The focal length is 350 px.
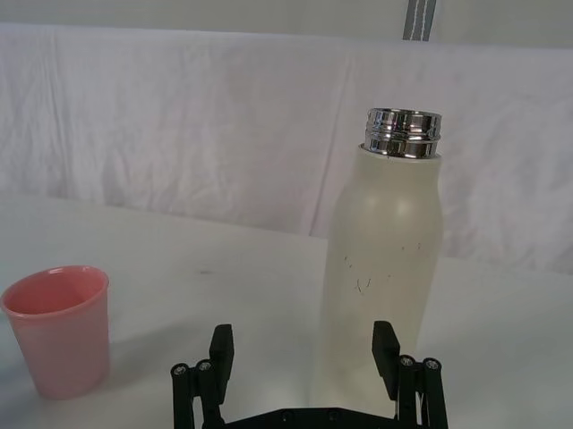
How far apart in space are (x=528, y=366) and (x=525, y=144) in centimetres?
33.7

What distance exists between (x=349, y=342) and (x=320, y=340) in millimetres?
32

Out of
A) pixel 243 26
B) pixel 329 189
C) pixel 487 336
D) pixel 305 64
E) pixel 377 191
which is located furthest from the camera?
pixel 243 26

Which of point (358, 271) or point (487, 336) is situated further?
point (487, 336)

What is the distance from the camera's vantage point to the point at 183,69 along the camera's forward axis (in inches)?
22.85

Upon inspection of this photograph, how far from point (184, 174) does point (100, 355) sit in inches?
16.20

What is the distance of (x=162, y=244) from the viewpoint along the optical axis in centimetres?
51.5

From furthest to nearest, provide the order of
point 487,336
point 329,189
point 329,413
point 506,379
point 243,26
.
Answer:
point 243,26 → point 329,189 → point 487,336 → point 506,379 → point 329,413

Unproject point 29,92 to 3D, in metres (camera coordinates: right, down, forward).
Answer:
(-0.482, -0.236, 0.645)

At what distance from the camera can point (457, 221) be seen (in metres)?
0.57

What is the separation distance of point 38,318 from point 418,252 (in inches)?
9.64

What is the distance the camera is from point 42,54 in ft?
2.03

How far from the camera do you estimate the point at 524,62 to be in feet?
1.59

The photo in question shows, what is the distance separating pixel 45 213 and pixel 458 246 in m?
0.70

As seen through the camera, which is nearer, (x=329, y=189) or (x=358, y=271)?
(x=358, y=271)

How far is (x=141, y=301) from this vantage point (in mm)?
384

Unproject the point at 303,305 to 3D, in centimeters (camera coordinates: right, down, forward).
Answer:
(1.4, 9.6, 39.7)

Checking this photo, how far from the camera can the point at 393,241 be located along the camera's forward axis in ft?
0.59

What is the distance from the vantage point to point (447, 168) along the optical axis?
0.55 metres

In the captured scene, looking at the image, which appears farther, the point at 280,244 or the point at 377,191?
the point at 280,244

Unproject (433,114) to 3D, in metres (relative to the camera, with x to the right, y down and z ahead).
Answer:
(0.071, -0.052, 0.173)

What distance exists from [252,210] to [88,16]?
62.5 cm

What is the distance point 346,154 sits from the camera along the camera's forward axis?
56.9 centimetres
